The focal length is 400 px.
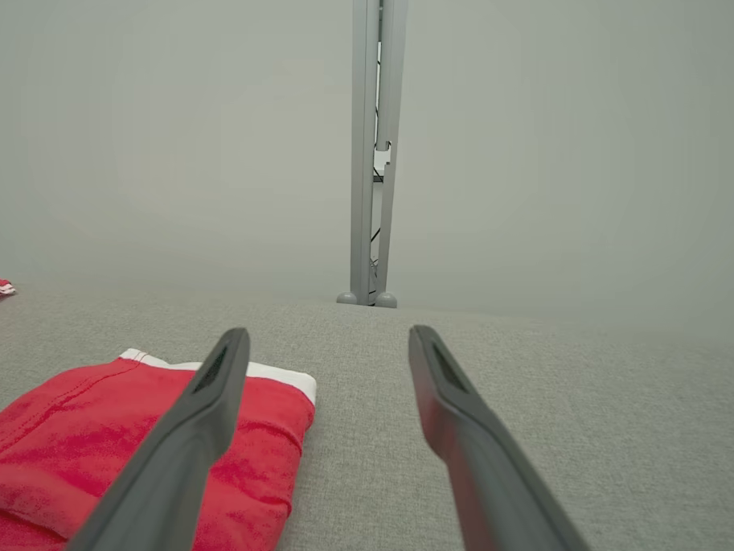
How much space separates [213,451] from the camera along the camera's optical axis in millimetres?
74

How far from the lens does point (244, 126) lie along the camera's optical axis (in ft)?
2.063

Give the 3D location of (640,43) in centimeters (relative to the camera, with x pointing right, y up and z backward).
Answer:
(35.1, 29.8, -55.5)

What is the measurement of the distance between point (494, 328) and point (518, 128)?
13.74 inches

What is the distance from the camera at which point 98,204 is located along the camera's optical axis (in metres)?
0.700

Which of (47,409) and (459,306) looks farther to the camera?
(459,306)

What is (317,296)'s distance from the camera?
0.739 metres

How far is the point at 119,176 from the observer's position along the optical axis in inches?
26.60

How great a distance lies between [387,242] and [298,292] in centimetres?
19.0

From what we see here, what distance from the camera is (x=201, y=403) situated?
0.239ft

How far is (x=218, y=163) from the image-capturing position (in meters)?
0.655

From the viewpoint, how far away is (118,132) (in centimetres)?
64.6

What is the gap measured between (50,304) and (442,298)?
1.920 feet

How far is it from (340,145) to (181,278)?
0.400 m

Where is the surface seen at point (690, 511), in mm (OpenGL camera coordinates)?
(174, -127, -215)

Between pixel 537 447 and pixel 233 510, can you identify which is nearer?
pixel 233 510

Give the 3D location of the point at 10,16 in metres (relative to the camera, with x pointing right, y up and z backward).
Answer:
(-0.568, 0.419, -0.581)

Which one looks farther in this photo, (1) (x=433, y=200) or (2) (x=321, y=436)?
(1) (x=433, y=200)

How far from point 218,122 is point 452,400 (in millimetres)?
662

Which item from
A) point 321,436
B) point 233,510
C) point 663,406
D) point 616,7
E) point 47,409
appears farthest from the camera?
point 616,7

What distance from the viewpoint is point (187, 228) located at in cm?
70.6

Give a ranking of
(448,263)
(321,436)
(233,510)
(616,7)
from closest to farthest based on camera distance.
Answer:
(233,510) < (321,436) < (616,7) < (448,263)

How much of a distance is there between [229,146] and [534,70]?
459mm
